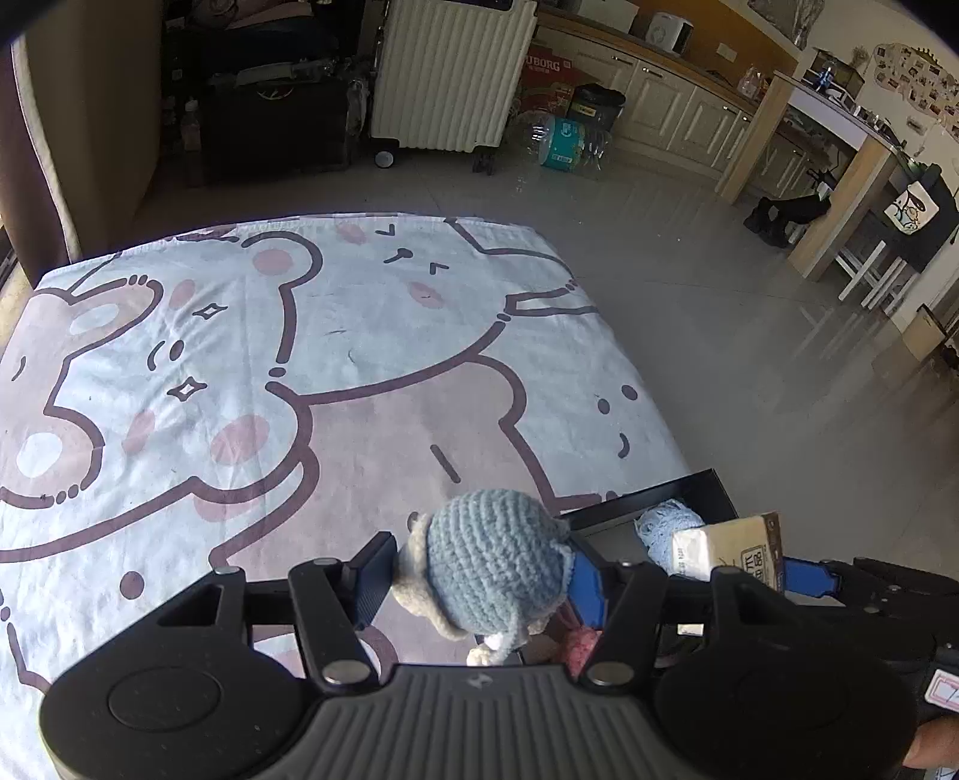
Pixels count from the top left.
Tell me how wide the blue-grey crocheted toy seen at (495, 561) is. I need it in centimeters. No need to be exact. 5 centimeters
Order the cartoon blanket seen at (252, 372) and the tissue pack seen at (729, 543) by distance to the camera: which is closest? the tissue pack
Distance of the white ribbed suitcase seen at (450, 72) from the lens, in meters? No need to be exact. 0.80 meters
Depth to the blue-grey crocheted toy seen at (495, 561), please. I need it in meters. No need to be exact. 0.12 meters
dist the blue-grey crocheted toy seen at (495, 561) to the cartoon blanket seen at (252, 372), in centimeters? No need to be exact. 31 centimeters
